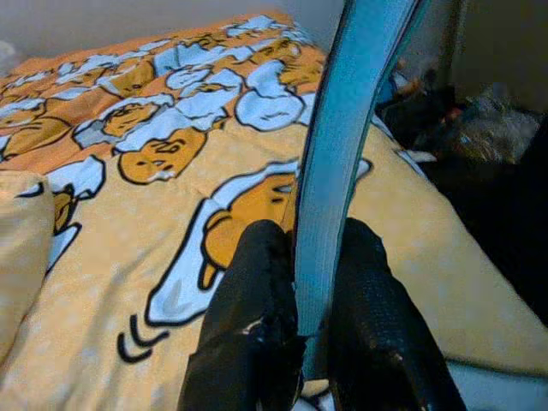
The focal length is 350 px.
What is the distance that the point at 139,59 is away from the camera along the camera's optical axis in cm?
99.2

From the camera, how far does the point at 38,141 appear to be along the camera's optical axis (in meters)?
0.625

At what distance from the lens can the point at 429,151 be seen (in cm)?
102.9

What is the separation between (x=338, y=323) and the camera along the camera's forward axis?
0.219 feet

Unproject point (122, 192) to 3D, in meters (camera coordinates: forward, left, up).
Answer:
(0.445, 0.192, 0.015)

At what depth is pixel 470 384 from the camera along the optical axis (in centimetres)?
25.0

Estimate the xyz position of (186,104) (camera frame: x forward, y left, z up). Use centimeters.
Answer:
(62.6, 15.5, 17.8)

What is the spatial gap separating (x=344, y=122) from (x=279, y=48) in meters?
0.808

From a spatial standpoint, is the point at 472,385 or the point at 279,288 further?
the point at 472,385

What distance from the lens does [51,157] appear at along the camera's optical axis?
22.58 inches

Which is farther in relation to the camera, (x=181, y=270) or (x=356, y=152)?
(x=181, y=270)

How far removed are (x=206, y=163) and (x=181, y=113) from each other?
0.189 metres

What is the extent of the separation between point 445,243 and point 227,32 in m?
0.922

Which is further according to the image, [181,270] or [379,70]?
[181,270]

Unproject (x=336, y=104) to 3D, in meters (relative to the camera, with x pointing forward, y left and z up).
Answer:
(0.061, -0.011, 0.018)

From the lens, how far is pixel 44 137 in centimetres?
63.3

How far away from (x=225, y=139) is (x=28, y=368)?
332 millimetres

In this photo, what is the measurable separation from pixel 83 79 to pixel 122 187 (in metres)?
0.637

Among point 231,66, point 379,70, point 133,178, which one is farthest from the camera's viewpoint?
point 231,66

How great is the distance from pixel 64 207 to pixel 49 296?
14.6cm

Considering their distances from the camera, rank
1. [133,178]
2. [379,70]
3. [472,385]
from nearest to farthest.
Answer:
[379,70] → [472,385] → [133,178]

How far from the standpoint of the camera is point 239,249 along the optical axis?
0.255 feet

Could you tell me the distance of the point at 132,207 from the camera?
0.414 m
